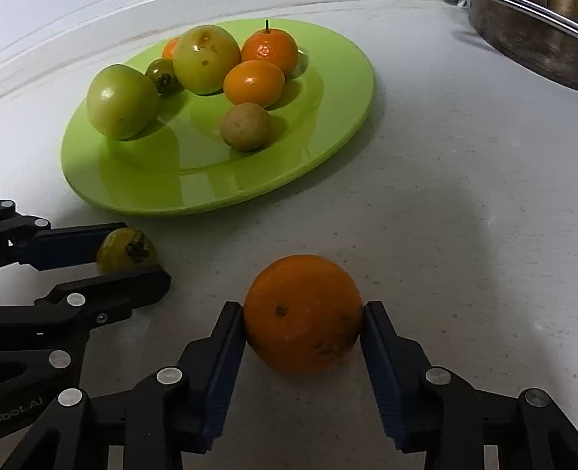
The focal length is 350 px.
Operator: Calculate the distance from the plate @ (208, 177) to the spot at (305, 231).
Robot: 5.6 cm
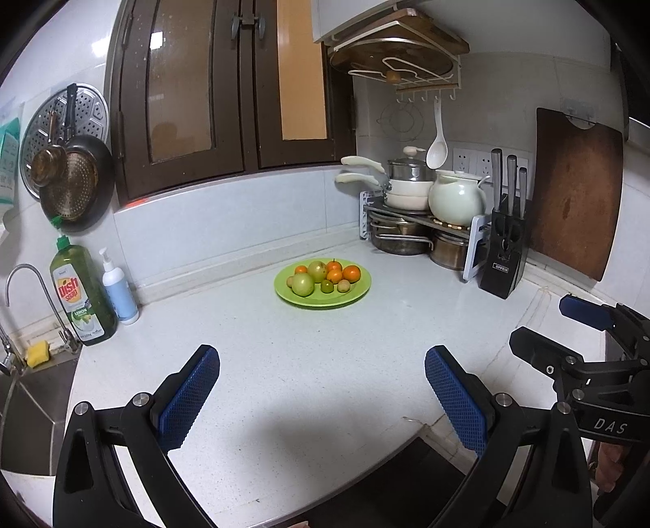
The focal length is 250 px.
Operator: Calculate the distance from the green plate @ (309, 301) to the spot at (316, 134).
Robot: 55.2 cm
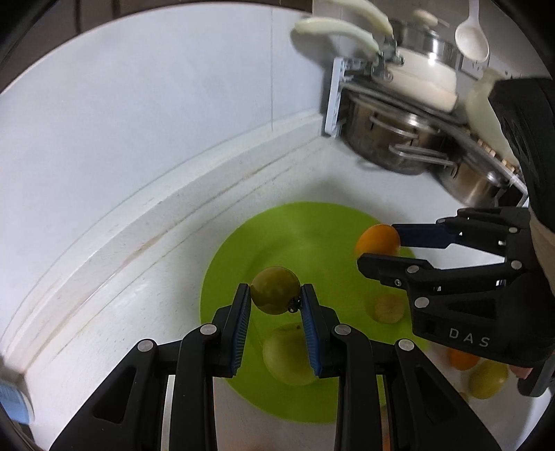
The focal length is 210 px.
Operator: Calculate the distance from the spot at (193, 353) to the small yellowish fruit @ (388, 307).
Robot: 15.9 cm
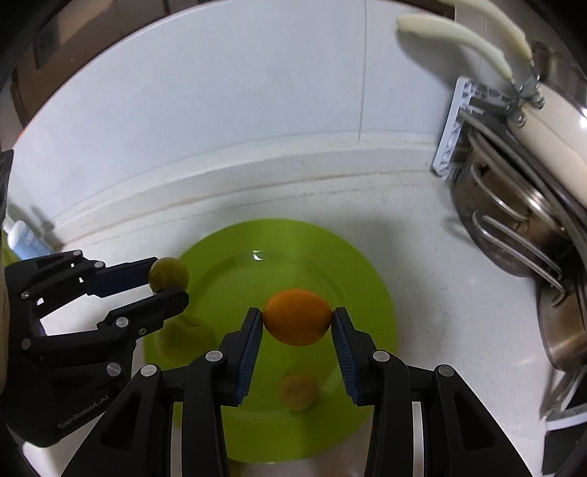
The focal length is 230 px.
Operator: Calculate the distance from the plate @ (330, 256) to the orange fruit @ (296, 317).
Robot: 10.6 cm
